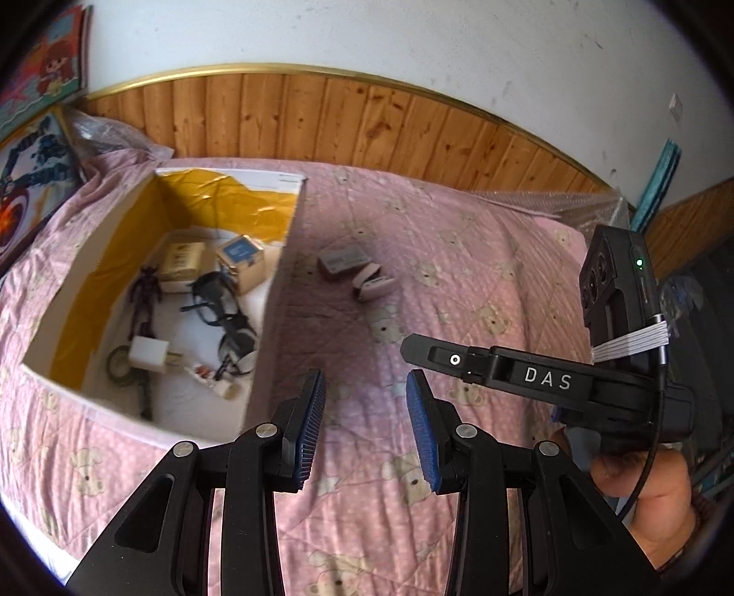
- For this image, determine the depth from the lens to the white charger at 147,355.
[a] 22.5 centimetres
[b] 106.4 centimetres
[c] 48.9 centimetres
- [a] 22.5 centimetres
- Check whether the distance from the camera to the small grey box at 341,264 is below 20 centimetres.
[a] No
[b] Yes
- [a] No
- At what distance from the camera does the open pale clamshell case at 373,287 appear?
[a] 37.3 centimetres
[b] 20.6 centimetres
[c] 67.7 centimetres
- [a] 37.3 centimetres
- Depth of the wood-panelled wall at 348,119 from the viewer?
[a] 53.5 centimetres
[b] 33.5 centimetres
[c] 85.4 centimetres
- [a] 53.5 centimetres
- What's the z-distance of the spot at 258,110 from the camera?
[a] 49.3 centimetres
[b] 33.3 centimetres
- [a] 49.3 centimetres
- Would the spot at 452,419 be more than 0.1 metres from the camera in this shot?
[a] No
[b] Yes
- [a] No
